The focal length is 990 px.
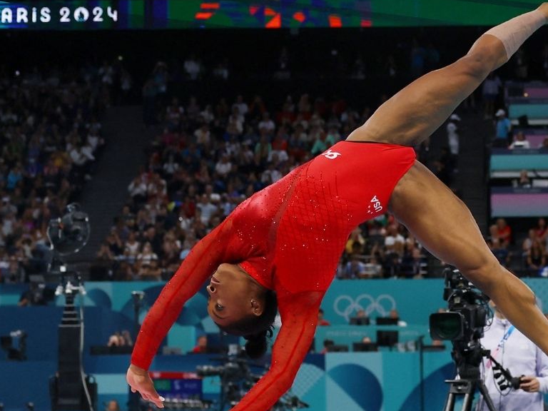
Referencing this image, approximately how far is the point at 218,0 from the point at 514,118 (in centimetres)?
600

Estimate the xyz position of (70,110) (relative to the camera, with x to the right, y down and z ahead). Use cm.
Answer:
(-409, -190, 1996)

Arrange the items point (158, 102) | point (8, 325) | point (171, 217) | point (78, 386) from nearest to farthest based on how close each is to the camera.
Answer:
point (78, 386) → point (8, 325) → point (171, 217) → point (158, 102)

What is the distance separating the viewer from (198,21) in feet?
62.1

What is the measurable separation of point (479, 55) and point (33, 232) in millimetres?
12485

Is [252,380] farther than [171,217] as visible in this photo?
No

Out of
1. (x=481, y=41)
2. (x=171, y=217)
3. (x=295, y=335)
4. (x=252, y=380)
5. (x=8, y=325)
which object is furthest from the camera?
(x=171, y=217)

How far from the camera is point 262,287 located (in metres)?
3.19

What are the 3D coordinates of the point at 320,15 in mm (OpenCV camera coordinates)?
(887, -3604, 18730)

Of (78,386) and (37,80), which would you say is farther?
(37,80)

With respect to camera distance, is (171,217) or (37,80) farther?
(37,80)

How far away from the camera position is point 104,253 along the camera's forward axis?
14125 millimetres

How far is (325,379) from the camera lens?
9.21 metres

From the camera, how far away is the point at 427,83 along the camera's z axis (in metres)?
3.64

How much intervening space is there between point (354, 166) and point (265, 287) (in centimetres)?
55

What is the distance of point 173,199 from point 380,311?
5.07m

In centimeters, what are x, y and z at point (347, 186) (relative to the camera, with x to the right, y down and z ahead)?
(25, -6, 337)

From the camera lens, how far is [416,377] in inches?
353

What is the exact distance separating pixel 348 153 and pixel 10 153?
1545 centimetres

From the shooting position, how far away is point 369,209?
11.2ft

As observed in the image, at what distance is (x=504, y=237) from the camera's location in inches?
561

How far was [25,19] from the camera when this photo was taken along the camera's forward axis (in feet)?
62.0

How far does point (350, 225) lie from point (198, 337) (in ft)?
29.5
